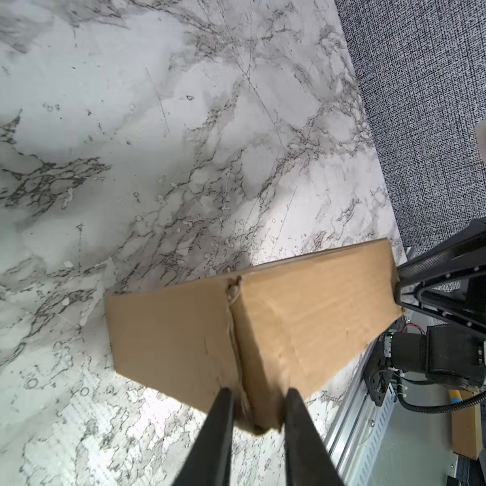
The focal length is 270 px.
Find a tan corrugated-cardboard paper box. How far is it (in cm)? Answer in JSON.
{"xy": [262, 329], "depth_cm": 8.8}
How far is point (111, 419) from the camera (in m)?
0.188
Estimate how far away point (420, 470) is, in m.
0.561
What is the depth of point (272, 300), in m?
0.094
